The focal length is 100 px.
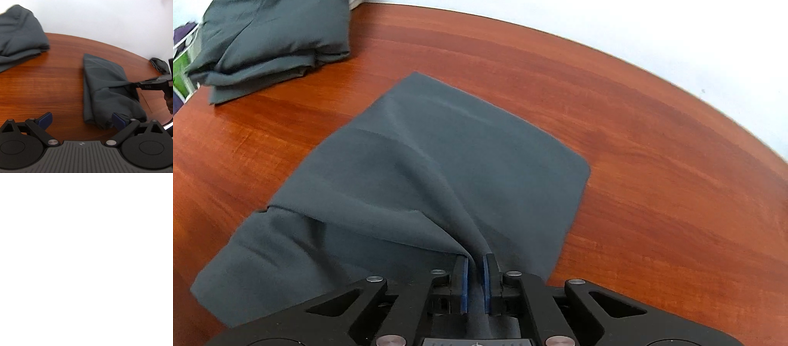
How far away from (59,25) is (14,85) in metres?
0.452

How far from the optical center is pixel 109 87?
0.842 ft

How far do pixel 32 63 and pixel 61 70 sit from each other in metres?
0.106

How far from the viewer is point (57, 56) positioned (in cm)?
36.6

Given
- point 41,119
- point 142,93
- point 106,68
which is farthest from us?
point 142,93

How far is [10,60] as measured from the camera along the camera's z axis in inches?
8.84

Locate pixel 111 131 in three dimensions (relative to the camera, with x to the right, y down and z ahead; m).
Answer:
(0.065, 0.115, 0.227)

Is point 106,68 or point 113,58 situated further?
point 113,58

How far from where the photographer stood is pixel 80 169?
0.120 feet

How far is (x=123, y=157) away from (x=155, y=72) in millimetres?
989

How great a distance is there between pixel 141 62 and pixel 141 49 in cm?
16.0

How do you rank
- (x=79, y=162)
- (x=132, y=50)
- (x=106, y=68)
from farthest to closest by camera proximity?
(x=132, y=50) > (x=106, y=68) > (x=79, y=162)

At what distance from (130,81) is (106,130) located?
0.299 m

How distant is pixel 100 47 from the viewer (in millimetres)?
583

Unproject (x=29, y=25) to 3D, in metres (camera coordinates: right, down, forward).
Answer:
(-0.195, -0.215, 0.254)

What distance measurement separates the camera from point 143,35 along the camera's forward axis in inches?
26.63

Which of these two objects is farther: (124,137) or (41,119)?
(41,119)

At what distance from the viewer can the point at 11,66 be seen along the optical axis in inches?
9.65

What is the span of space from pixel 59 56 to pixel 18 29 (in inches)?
7.81

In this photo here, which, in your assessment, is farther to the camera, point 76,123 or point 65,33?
point 65,33

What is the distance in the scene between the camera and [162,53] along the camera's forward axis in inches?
35.91

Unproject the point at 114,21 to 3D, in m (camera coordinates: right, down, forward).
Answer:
(0.195, -0.448, 0.547)

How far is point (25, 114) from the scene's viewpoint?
18.6 cm
